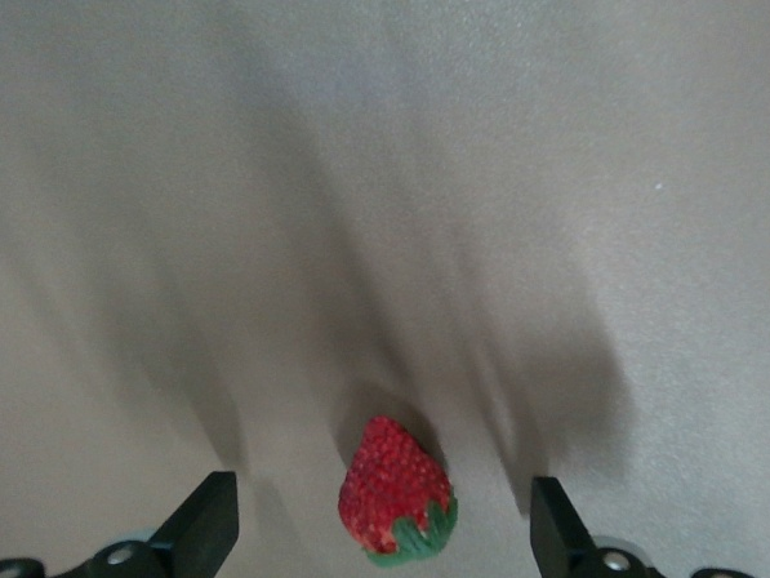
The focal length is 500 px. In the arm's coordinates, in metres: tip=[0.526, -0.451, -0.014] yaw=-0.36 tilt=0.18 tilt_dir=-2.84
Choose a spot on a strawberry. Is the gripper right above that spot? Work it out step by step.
Strawberry: pixel (396, 502)
Where the gripper would land: (385, 504)
Offset right in the image ≈ 0.009 m
Offset up in the image ≈ 0.017 m
Image right, in the arm's axes = (cos(yaw), sin(yaw)) = (cos(-0.36), sin(-0.36)) = (0.936, -0.352)
Image up, in the arm's axes = (-sin(yaw), cos(yaw)) = (0.352, 0.936)
Move = offset right × image right + offset up × image up = 0.009 × (0.936, -0.352) + 0.017 × (0.352, 0.936) = (0.014, 0.013) m
Target = tip + move = (0.526, -0.451) + (0.014, 0.013) = (0.540, -0.438) m
Distance to move = √(0.014² + 0.013²) = 0.019 m
Lined up (within 0.02 m)? 0.019 < 0.02, so yes
